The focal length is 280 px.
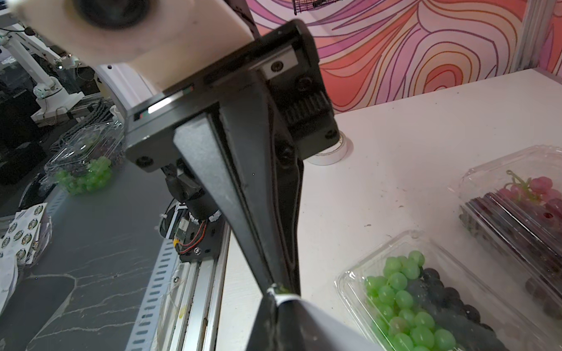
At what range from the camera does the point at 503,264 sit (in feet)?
1.18

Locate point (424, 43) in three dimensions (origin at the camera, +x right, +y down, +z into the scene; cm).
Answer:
(35.2, -30.5, 66.9)

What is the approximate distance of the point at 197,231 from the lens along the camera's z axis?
519mm

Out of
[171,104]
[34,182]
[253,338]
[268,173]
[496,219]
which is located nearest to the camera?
[253,338]

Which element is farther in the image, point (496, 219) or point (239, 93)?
point (496, 219)

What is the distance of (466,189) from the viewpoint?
0.39 m

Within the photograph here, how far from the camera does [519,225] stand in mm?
340

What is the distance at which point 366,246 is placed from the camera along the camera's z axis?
43.4cm

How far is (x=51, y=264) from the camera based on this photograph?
0.55 metres

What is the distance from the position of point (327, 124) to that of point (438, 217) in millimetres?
364

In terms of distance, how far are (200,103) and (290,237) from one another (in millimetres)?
70

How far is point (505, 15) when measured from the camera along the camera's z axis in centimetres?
62.8

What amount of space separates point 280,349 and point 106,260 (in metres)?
0.57

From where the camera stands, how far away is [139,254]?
52.3cm

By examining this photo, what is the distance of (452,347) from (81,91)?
1.45m

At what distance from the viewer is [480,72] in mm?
718

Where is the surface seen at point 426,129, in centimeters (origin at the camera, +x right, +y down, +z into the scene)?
(30.4, -9.1, 58.3)

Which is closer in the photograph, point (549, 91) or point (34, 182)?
point (549, 91)

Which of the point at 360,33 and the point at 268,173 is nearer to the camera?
the point at 268,173

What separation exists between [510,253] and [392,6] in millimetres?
524

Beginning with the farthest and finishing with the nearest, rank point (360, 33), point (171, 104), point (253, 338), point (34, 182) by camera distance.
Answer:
1. point (34, 182)
2. point (360, 33)
3. point (171, 104)
4. point (253, 338)

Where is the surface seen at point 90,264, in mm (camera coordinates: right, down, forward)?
(-352, 150, 531)

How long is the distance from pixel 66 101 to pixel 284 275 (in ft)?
4.56
